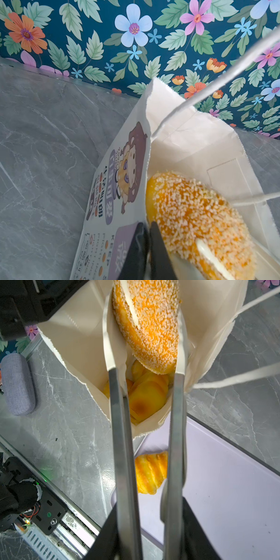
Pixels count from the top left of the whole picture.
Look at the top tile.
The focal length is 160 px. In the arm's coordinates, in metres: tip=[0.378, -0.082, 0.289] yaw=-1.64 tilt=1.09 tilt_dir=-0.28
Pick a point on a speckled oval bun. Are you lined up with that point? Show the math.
Speckled oval bun: at (197, 218)
Where the gripper would land if lowered vertically: (95, 246)
Gap right in the picture ~ 0.032 m
Gap up in the picture ~ 0.007 m
Picture right, in the arm's axes = (cos(yaw), sin(yaw)) = (cos(-1.64), sin(-1.64)) = (-0.069, -0.998)
Picture up, in the arm's axes = (-sin(yaw), cos(yaw)) = (0.998, -0.069)
Move = gap right * picture right + gap up * picture up = 0.032 * (-0.069, -0.998) + 0.007 * (0.998, -0.069) = (0.005, -0.032) m
New position = tip + move = (0.378, -0.082) + (0.005, -0.032) = (0.383, -0.114) m
Length of the move = sqrt(0.005**2 + (-0.032)**2) = 0.032 m
Lined up (within 0.02 m)? 0.032 >= 0.02, so no
